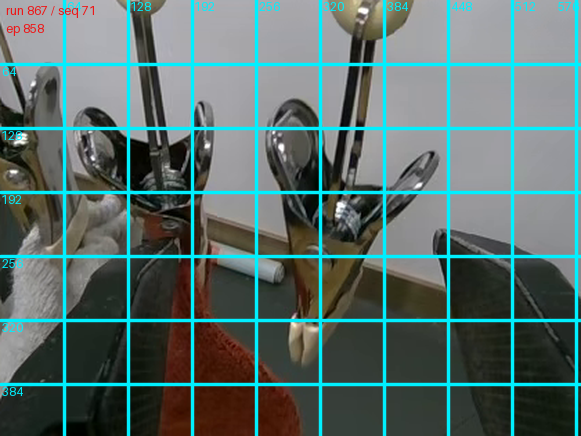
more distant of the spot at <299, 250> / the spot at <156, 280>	spot at <299, 250>
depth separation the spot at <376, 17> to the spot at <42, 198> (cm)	3.6
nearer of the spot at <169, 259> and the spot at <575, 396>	spot at <575, 396>
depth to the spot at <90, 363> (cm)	6.5
